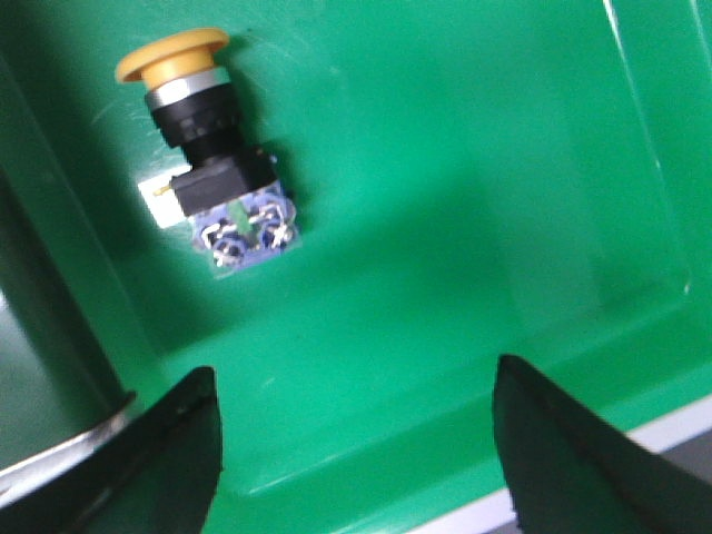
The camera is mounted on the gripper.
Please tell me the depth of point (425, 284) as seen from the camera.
around 0.230 metres

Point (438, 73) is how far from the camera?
around 0.217 metres

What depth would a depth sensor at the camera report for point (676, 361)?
around 0.225 metres

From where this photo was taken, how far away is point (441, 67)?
around 0.217 metres

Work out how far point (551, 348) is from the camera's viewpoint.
around 0.241 metres

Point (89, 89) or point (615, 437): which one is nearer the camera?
point (615, 437)

